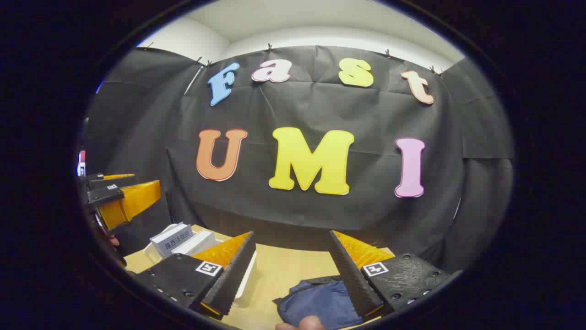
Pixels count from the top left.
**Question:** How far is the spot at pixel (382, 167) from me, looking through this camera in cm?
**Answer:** 53.7

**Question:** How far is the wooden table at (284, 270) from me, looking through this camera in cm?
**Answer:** 42.8

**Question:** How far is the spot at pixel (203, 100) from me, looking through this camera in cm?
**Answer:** 61.0

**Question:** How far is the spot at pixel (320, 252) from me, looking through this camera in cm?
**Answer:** 56.4

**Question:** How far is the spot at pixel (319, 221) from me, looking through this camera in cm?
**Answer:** 56.6

